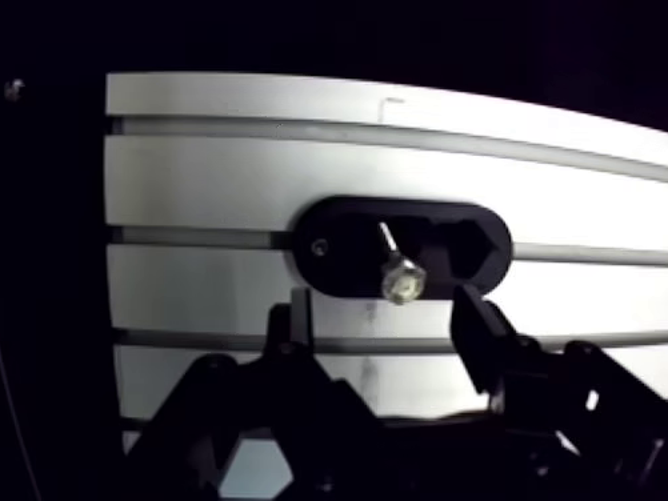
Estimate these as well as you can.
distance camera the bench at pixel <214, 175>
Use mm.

Around 220 millimeters.

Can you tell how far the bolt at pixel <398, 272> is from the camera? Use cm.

18.6 centimeters from the camera.

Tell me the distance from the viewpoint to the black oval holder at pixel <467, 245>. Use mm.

Close to 233 millimeters.

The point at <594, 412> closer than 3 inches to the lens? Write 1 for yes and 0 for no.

0

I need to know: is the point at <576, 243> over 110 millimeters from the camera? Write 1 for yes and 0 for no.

1

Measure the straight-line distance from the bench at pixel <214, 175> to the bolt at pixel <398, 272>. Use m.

Roughly 0.093 meters.

